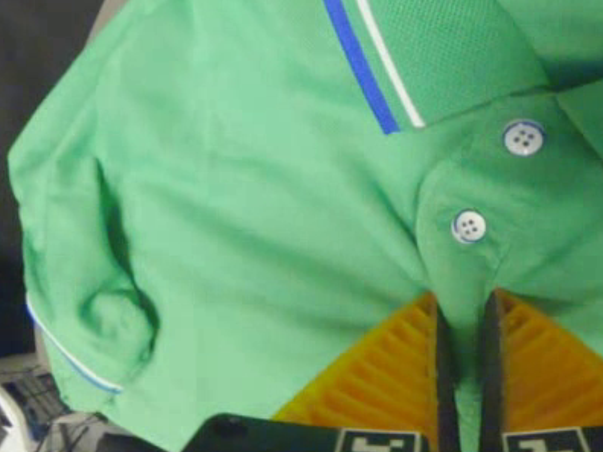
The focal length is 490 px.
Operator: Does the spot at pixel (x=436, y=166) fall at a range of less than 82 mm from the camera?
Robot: No
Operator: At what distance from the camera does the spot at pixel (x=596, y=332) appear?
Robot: 122 mm
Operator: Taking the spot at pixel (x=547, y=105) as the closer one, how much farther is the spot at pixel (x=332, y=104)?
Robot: 27 mm
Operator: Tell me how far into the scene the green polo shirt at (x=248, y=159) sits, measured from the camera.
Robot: 163 mm
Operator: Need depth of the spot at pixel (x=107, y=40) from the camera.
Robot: 185 mm
